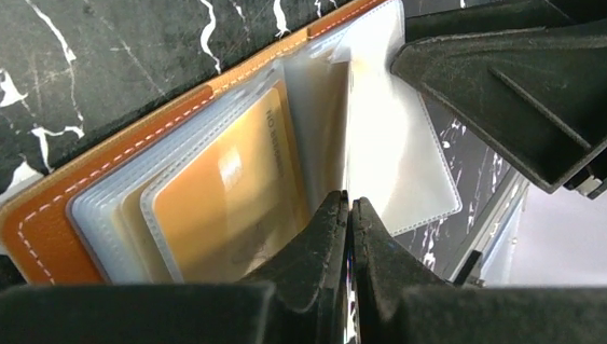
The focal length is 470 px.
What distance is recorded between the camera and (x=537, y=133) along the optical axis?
0.564 feet

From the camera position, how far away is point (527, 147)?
0.176 meters

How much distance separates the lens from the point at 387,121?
0.624 feet

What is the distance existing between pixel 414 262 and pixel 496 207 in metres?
0.461

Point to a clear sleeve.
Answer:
[383,135]

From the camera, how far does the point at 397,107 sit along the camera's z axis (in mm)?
190

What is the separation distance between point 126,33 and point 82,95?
17mm

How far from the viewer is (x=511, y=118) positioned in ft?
0.566

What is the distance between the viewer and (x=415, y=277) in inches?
3.27

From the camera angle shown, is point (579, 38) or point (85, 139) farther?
point (579, 38)

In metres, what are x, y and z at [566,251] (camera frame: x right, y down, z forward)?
(0.370, 0.113, 0.622)

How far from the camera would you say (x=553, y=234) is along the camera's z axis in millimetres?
622

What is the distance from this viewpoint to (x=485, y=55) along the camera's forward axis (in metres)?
0.163

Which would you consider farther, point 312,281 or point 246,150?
point 246,150

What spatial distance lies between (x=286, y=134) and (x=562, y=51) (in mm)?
102

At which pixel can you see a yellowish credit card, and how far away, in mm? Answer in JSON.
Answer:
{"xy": [232, 200], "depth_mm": 138}

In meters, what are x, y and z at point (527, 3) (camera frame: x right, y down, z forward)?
(0.095, -0.071, 0.185)

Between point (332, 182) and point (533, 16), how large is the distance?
0.113 m
